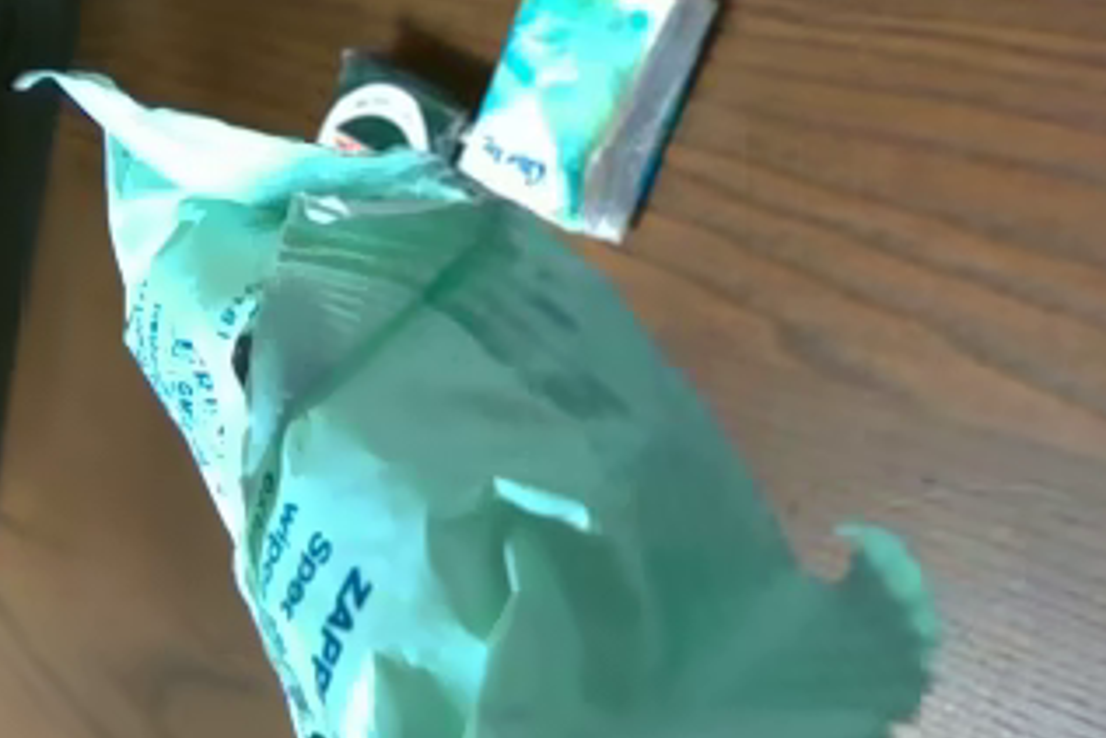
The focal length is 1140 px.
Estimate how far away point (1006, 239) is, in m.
0.266
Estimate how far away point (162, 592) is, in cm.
49.5
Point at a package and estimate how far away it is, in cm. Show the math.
Position in the image: (607, 29)
Edges: (503, 56), (669, 121)
Size in pixels = √((669 - 503)² + (121 - 56)²) = 178 px
Real size ≈ 5.0 cm
Distance from the camera = focal length × real size / size in pixels = 1140 × 5.0 / 178 = 32.0 cm
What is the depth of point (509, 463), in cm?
7.7
